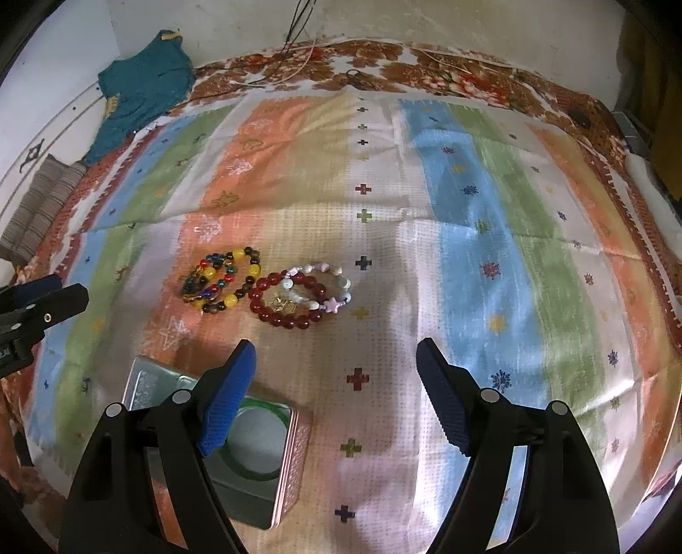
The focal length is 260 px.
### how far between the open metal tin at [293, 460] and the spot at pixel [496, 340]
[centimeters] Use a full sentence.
A straight line from the open metal tin at [293, 460] to the spot at pixel [496, 340] would be 20.4 centimeters long.

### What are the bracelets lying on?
A striped, patterned cloth

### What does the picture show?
Black gripper fingers reach over a colourful striped cloth with beaded bracelets and an open rectangular tin on it.

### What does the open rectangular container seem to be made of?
Metal

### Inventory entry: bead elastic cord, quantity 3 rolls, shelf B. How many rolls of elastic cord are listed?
The entry lists 3 rolls of bead elastic cord.

